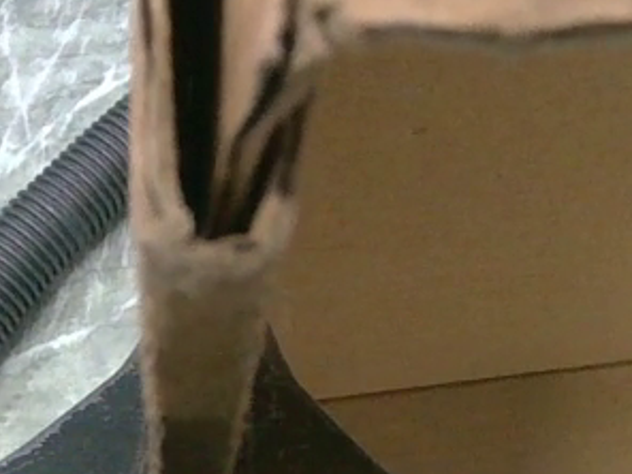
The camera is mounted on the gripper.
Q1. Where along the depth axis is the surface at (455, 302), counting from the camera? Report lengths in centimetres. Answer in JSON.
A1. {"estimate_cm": 20.2}

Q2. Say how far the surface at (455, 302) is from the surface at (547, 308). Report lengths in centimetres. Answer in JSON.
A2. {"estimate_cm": 2.3}

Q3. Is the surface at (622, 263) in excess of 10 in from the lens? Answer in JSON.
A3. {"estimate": false}

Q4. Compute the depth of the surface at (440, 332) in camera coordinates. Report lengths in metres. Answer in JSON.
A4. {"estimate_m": 0.209}

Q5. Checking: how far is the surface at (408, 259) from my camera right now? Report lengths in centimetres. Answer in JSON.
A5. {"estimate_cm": 18.7}

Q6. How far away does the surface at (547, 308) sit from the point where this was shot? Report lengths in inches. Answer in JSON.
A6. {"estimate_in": 8.3}

